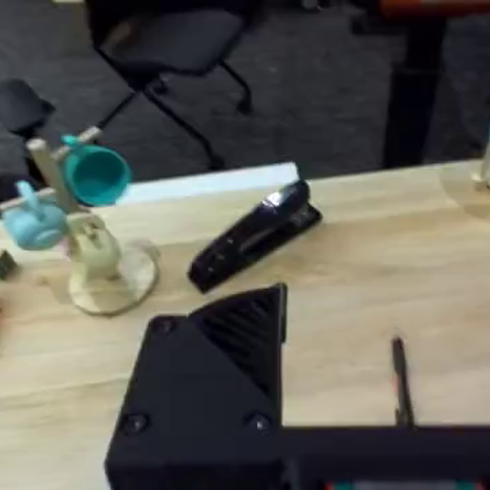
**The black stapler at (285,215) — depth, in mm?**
around 597 millimetres

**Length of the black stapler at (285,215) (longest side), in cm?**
around 17.2 centimetres

